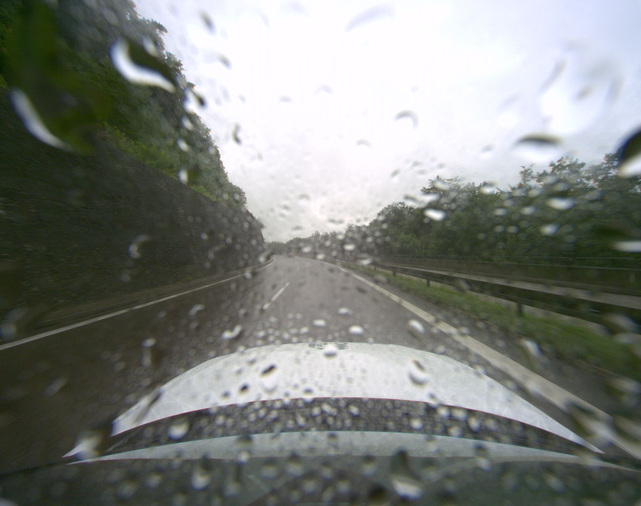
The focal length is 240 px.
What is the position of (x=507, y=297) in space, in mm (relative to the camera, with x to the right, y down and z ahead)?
(3648, 912, 4793)

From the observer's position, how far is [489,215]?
21818mm

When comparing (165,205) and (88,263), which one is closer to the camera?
(88,263)

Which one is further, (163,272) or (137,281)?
(163,272)

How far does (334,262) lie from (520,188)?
87.0ft

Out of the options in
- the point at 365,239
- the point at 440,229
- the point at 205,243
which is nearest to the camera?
the point at 205,243

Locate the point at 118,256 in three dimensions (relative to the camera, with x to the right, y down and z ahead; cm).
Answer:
(-756, 18, 879)

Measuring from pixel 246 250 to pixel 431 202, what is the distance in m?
31.3

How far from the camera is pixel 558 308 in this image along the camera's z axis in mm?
3767

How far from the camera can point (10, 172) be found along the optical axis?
20.5 feet

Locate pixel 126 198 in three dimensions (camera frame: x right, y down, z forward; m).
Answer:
(-8.45, -2.24, 10.20)

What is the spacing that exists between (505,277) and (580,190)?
19.4m

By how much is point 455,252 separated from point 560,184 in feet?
41.2

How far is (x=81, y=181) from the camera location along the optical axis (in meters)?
8.27

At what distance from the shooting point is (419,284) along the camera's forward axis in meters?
9.46

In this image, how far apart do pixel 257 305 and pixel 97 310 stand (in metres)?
4.40

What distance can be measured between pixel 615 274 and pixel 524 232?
1175cm

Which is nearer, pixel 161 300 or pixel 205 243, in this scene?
pixel 161 300

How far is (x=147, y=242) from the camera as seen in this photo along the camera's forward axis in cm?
1059

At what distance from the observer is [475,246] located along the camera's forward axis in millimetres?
24919

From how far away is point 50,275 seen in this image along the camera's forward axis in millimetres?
6404

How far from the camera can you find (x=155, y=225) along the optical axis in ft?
37.7

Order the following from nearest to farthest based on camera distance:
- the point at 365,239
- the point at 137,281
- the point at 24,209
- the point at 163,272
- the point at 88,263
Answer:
the point at 24,209
the point at 88,263
the point at 137,281
the point at 163,272
the point at 365,239
